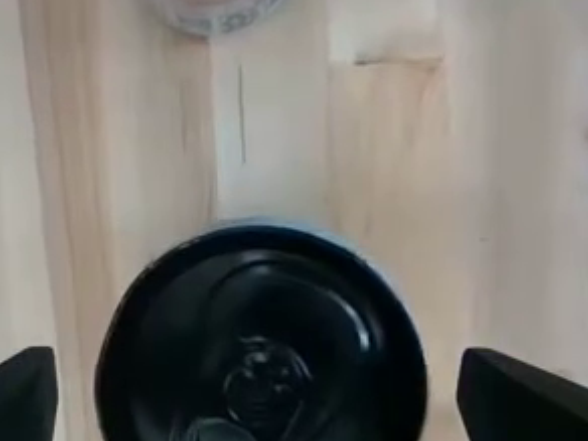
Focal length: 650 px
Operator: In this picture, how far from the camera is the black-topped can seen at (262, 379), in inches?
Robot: It's about 4 inches away.
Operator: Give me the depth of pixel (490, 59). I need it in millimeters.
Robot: I'd say 265 millimeters.
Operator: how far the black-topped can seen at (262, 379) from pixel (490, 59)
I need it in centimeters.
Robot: 20 centimeters or so.
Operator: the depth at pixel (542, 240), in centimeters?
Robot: That's 27 centimeters.
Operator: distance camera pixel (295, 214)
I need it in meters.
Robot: Depth: 0.26 meters.
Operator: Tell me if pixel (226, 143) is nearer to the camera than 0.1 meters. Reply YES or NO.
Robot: NO.
